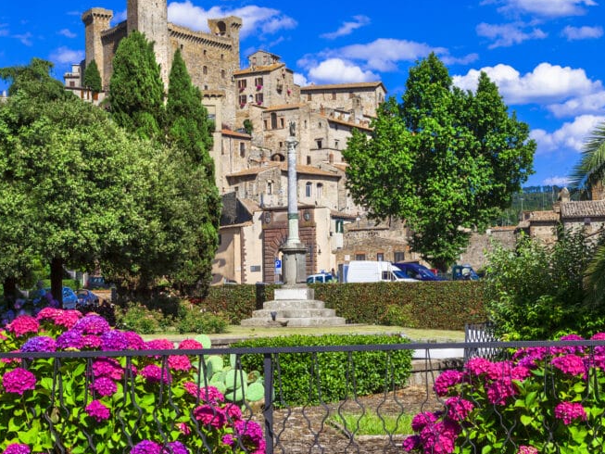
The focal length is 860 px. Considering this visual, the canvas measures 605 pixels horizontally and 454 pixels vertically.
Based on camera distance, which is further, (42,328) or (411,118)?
(411,118)

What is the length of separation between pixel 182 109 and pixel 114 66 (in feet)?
11.1

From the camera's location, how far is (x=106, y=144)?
85.0ft

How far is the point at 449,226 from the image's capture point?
45210mm

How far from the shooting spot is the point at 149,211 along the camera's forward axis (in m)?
27.3

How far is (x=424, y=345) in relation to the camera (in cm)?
396

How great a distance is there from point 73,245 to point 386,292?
11.5 metres

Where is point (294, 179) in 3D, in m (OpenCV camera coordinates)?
(-0.31, -1.79, 32.29)

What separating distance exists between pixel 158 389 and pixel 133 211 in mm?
21509

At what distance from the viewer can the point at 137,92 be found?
3573 cm

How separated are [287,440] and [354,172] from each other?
3817cm

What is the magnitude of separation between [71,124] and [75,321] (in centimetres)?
2239

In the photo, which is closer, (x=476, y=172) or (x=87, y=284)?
(x=476, y=172)

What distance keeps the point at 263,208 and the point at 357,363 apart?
48.6 m

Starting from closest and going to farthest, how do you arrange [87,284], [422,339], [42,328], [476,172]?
[42,328] → [422,339] → [476,172] → [87,284]

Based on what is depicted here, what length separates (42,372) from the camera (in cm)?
471

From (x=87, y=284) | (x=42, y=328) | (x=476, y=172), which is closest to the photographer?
(x=42, y=328)

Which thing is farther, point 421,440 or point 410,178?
point 410,178

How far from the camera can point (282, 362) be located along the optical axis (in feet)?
42.6

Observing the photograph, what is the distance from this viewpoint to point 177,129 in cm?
3634

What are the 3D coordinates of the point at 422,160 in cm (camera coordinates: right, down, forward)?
(660, -363, 4664)

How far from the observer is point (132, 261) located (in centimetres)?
2785

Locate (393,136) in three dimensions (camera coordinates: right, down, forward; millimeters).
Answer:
(4987, -4964, 46856)
